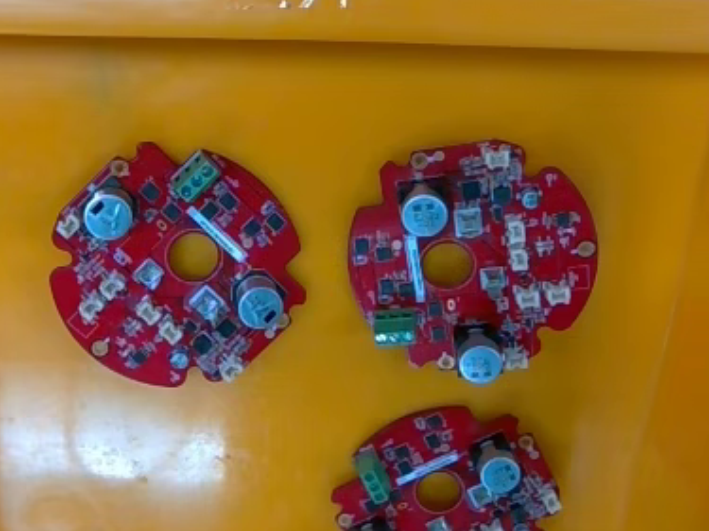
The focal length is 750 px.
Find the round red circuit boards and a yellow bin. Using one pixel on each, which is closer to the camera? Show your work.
Round red circuit boards: at (176, 265), depth ≈ 28.1 cm
Yellow bin: at (72, 482), depth ≈ 32.0 cm
Compare the depths: 28.1 < 32.0
Closer to the camera: round red circuit boards
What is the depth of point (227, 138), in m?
0.270
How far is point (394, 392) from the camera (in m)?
0.307
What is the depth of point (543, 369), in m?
0.304
